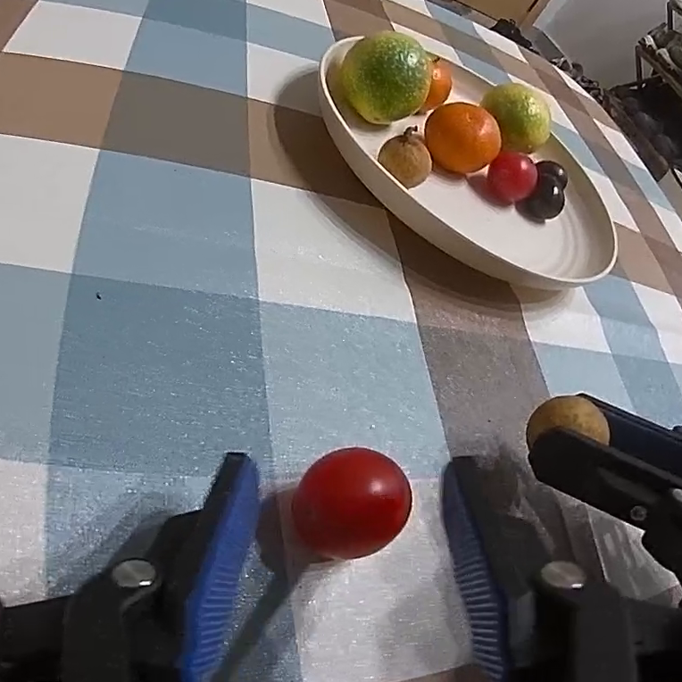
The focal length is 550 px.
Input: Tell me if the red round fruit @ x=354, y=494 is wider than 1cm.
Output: Yes.
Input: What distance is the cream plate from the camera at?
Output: 35.4cm.
